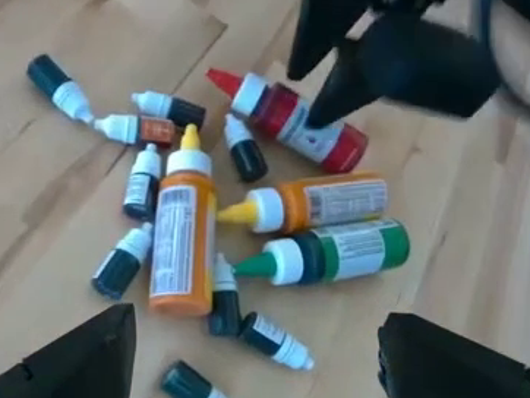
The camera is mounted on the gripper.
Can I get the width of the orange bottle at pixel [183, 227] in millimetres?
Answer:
32 millimetres.
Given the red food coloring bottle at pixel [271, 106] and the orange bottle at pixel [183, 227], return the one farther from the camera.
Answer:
The red food coloring bottle.
